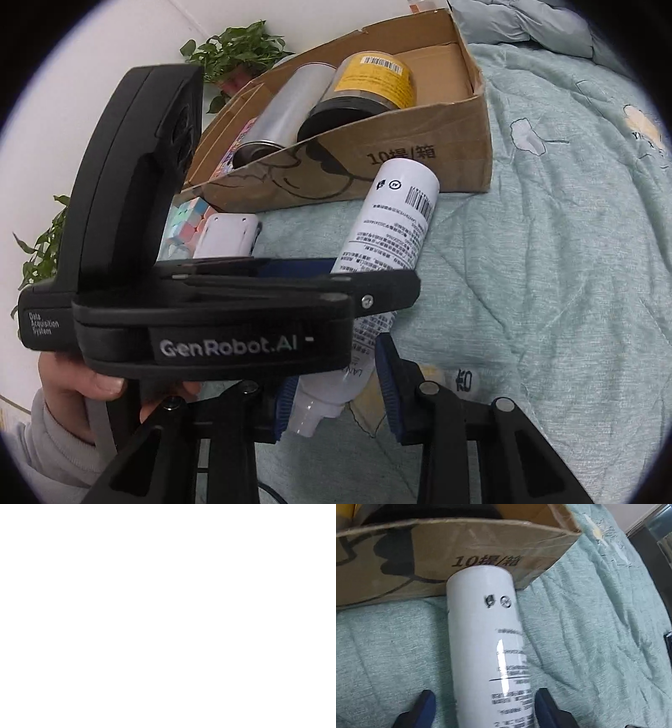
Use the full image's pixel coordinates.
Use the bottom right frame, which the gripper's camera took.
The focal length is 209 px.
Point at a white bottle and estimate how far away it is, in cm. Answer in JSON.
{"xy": [505, 694], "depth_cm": 10.1}
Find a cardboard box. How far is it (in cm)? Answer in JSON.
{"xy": [404, 572], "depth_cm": 10.3}
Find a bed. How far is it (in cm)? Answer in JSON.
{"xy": [603, 640], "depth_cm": 20.1}
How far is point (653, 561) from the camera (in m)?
1.618
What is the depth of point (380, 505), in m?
0.069
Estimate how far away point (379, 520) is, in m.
0.073
